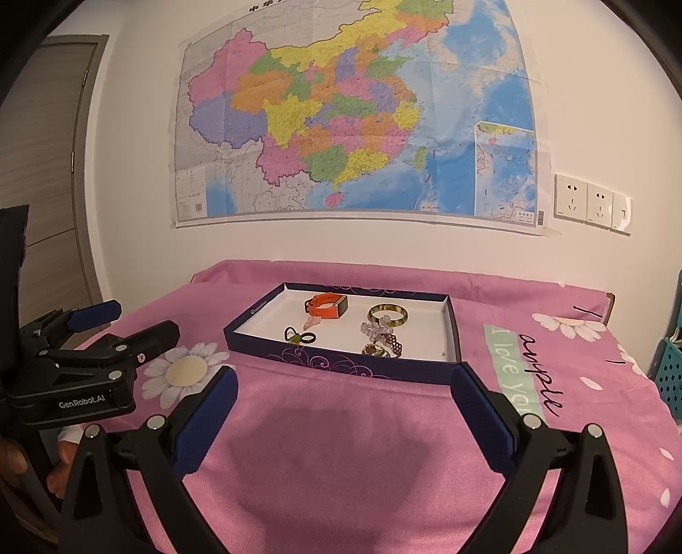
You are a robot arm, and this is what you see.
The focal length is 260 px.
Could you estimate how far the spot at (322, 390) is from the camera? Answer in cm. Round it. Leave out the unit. 26
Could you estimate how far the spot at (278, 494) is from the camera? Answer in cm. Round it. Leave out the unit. 15
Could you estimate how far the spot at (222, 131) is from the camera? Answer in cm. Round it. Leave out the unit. 50
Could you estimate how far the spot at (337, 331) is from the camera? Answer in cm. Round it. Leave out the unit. 37
